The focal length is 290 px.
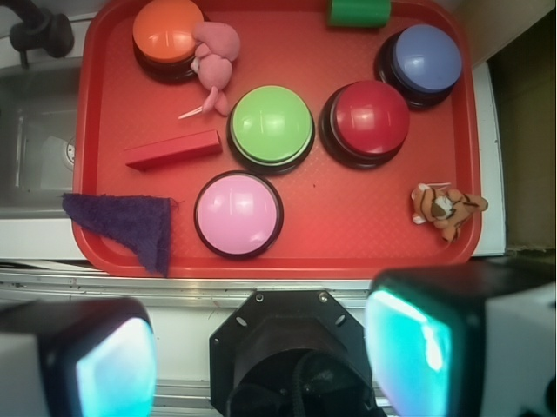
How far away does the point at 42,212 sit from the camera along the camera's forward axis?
294mm

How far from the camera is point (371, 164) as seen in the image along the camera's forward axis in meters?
0.28

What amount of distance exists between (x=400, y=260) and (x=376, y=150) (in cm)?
11.2

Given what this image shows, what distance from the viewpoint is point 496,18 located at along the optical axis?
9.70 inches

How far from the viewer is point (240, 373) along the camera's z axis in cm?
21.3

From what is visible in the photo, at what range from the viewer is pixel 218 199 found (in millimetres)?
253

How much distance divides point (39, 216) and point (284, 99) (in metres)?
0.28

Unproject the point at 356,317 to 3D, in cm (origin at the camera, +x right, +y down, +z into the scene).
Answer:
(8.8, 10.1, 27.2)

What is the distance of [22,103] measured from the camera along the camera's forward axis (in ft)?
1.03

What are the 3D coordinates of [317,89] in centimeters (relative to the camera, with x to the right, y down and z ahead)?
(5.5, -12.8, 29.4)

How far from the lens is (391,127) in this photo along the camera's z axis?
26.3cm

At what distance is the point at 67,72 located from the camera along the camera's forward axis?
30.6cm

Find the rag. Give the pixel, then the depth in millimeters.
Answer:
(126,221), 265 millimeters

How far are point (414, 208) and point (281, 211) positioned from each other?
0.14 metres

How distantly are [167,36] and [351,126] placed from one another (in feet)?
0.62
